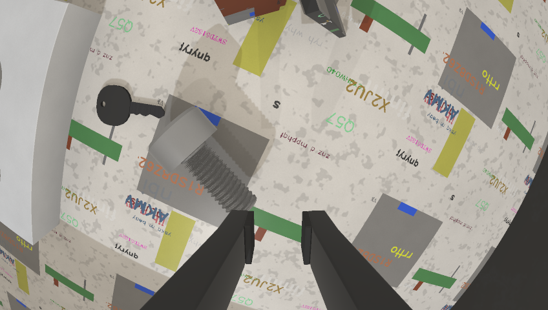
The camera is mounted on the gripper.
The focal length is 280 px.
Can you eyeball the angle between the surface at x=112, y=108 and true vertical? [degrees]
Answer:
Roughly 90°.
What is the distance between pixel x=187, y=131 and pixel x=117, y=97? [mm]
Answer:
Roughly 69 mm.
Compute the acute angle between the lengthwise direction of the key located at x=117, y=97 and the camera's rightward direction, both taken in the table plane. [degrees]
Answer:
Roughly 11°.
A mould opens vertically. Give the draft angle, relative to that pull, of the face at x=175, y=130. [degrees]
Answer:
Roughly 69°.
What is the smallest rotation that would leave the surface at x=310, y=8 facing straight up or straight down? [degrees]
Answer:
Roughly 22°.
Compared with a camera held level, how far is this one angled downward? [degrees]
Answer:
Roughly 76°.
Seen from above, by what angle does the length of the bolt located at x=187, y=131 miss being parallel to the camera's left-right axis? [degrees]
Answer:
Roughly 50°.
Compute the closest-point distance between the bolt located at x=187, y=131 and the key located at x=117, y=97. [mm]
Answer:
Roughly 10 mm.
